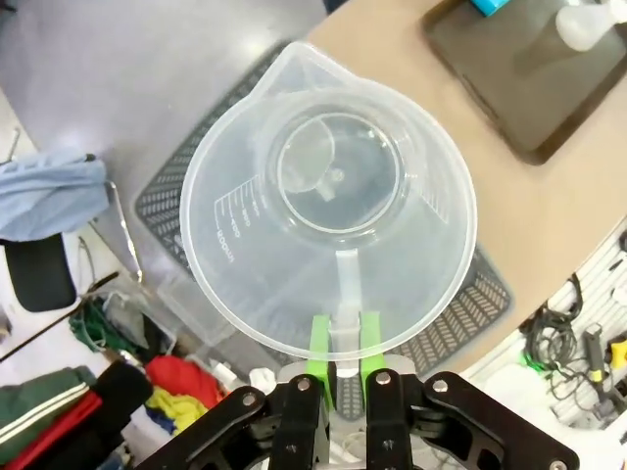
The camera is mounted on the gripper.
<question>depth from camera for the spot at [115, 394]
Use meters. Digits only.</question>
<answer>1.155</answer>
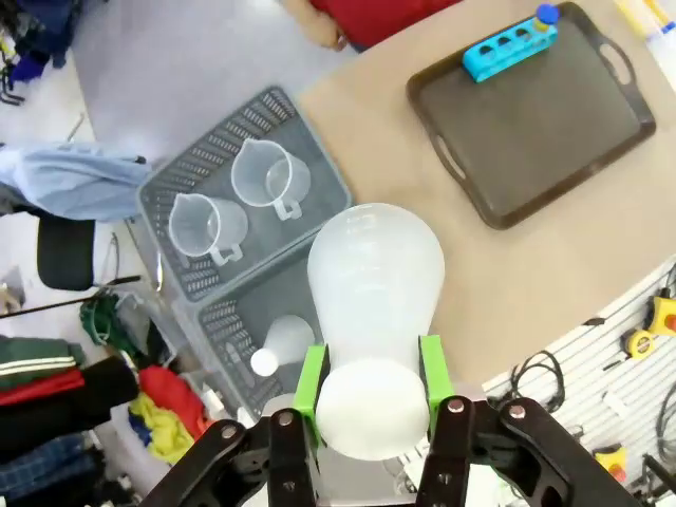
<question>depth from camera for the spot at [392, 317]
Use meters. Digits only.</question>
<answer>0.151</answer>
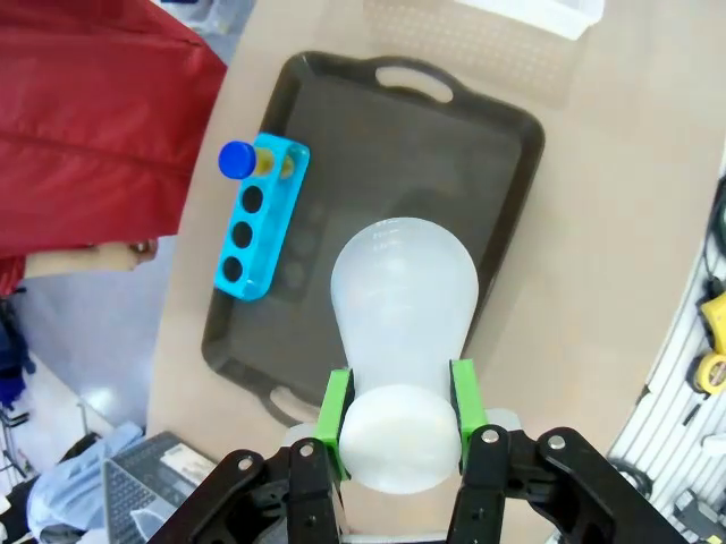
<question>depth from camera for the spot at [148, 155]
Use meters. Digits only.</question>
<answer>0.484</answer>
